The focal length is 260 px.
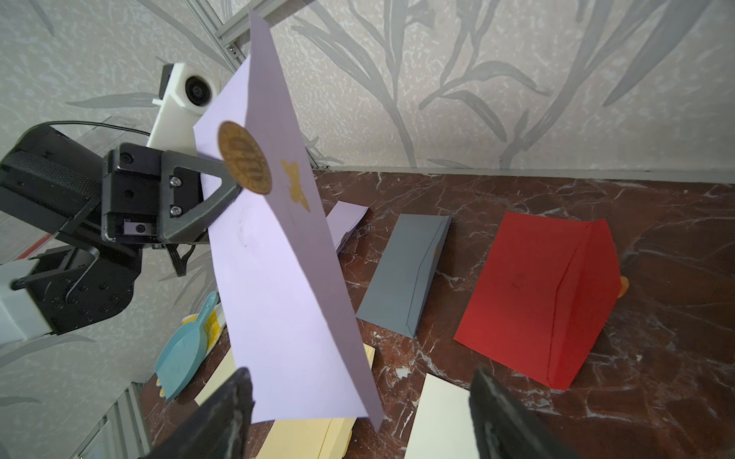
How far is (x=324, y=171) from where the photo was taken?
81.5 centimetres

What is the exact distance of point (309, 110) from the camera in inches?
27.57

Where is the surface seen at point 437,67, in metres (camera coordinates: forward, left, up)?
(0.446, -0.136, 0.265)

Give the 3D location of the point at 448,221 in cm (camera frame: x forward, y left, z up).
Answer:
(45.1, -15.5, 1.6)

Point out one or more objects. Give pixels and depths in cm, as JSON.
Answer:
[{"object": "raised lilac envelope", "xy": [279, 278], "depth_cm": 14.8}]

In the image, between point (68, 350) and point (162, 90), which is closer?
point (162, 90)

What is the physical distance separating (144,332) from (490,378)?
0.811 m

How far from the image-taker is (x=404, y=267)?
0.459m

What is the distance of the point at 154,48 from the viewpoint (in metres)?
0.565

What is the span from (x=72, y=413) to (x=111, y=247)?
2.004 ft

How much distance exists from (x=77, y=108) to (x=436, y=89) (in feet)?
2.261

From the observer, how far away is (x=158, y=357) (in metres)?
0.659

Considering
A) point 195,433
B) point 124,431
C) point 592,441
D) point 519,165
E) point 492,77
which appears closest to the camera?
point 195,433

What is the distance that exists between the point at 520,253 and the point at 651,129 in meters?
0.229

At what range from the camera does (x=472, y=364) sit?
328 mm

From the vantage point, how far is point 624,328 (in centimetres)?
28.1

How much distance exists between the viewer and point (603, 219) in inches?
13.48

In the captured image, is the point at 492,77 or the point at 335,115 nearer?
the point at 492,77
